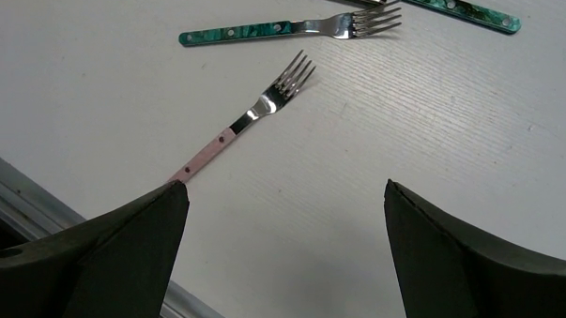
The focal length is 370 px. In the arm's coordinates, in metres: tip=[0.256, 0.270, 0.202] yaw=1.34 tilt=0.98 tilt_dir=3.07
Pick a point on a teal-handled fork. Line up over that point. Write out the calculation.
Teal-handled fork: pixel (351, 25)
Going straight down, the gripper lands at: (342, 183)
Error right in the image ≈ 0.010 m
Error up in the image ≈ 0.142 m
Image right, in the arm's axes = (cos(yaw), sin(yaw)) = (cos(1.34), sin(1.34)) = (0.229, 0.973)
Image up, in the arm's axes = (-sin(yaw), cos(yaw)) = (-0.973, 0.229)
Move = error right × image right + error up × image up = 0.010 × (0.229, 0.973) + 0.142 × (-0.973, 0.229) = (-0.136, 0.042) m
Target = tip + move = (0.256, 0.270) + (-0.136, 0.042) = (0.120, 0.312) m
Distance to move = √((-0.136)² + 0.042²) = 0.142 m
Lined up before the move (within 0.02 m)? 0.142 ≥ 0.02, so no
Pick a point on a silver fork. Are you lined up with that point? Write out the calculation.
Silver fork: pixel (293, 78)
Going straight down, the gripper lands at: (342, 183)
Error right in the image ≈ -0.044 m
Error up in the image ≈ 0.096 m
Image right, in the arm's axes = (cos(yaw), sin(yaw)) = (cos(1.34), sin(1.34)) = (0.229, 0.973)
Image up, in the arm's axes = (-sin(yaw), cos(yaw)) = (-0.973, 0.229)
Move = error right × image right + error up × image up = -0.044 × (0.229, 0.973) + 0.096 × (-0.973, 0.229) = (-0.103, -0.021) m
Target = tip + move = (0.256, 0.270) + (-0.103, -0.021) = (0.153, 0.249) m
Distance to move = √((-0.103)² + (-0.021)²) = 0.105 m
Lined up (within 0.02 m)? 0.105 ≥ 0.02, so no
